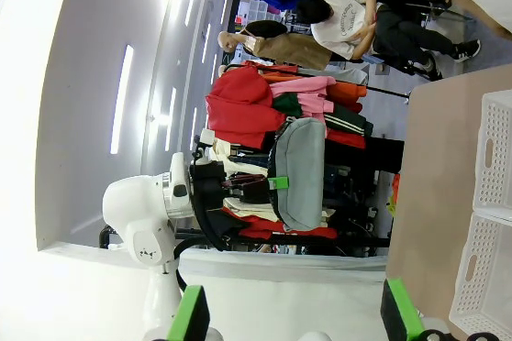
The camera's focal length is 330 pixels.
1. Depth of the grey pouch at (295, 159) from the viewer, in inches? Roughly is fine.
Somewhere near 24 inches.
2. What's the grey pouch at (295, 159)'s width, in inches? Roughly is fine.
Looks like 4 inches.
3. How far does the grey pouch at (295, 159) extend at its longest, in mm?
It's 209 millimeters long.
